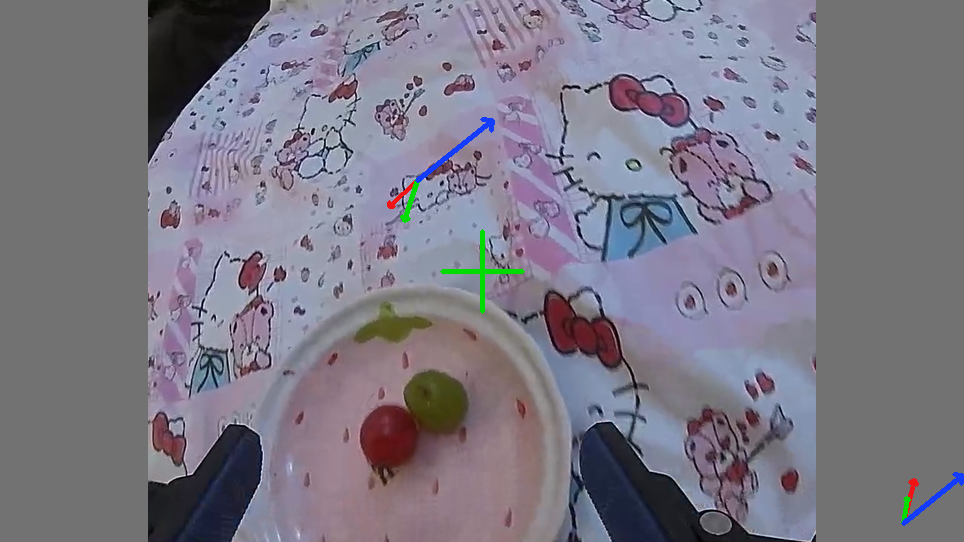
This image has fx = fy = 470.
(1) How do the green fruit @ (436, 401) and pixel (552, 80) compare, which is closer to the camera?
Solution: the green fruit @ (436, 401)
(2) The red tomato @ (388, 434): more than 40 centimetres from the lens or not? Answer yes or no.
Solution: no
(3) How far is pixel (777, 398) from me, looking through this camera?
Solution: 16.5 centimetres
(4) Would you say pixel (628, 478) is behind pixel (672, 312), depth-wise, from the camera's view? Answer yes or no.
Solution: no
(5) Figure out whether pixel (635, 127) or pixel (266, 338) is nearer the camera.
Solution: pixel (635, 127)
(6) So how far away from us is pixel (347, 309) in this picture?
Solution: 27.3 centimetres
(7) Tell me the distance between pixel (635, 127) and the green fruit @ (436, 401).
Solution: 19.3 centimetres
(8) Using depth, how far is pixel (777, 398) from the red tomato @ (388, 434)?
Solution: 18.7 centimetres
